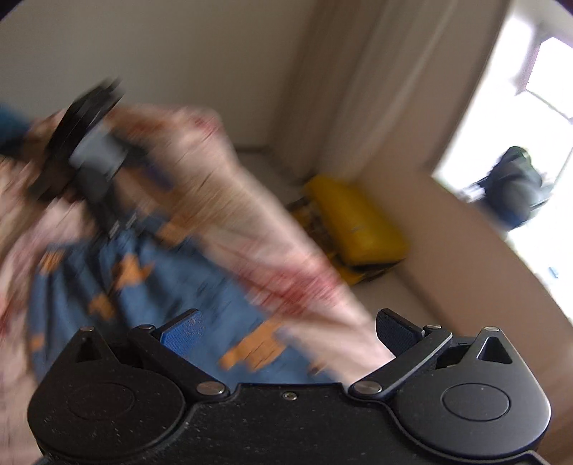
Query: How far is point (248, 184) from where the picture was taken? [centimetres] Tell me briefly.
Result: In camera coordinates, point (248, 184) has a depth of 50.7 centimetres.
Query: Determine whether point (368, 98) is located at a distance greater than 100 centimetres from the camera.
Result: Yes
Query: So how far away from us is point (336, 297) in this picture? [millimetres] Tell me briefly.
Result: Point (336, 297) appears at a camera distance of 411 millimetres.
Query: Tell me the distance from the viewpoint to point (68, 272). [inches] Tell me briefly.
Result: Point (68, 272) is at a depth of 11.5 inches.
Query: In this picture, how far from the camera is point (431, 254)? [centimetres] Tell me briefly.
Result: Relative to the camera, point (431, 254) sits at a depth of 137.4 centimetres.
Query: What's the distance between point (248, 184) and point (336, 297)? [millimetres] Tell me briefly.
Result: A straight line from point (248, 184) to point (336, 297) would be 269 millimetres long.
